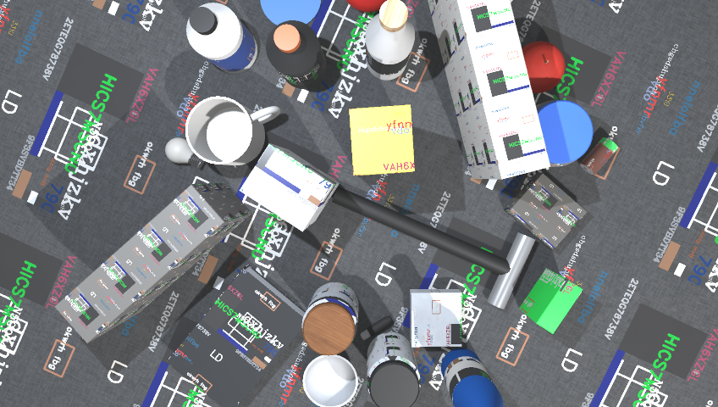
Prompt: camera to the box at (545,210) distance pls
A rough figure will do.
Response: 795 mm

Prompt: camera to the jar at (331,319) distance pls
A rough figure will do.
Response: 701 mm

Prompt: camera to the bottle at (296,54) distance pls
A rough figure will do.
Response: 678 mm

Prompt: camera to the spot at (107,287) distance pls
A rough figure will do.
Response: 680 mm

